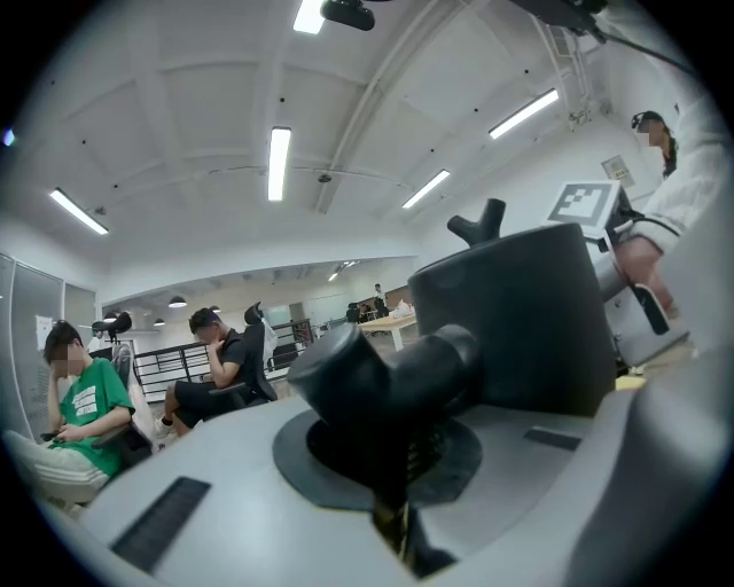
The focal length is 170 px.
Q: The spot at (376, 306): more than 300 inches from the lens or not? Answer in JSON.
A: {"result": false}
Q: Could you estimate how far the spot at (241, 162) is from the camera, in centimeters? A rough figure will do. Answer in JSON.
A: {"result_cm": 209}
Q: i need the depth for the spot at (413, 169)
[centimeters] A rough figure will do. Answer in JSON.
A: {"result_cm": 308}
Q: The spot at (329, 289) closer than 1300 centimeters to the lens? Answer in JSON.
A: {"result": true}
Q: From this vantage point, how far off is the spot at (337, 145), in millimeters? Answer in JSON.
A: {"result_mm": 2360}
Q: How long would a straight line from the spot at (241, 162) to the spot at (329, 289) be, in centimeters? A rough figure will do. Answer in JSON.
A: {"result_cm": 396}
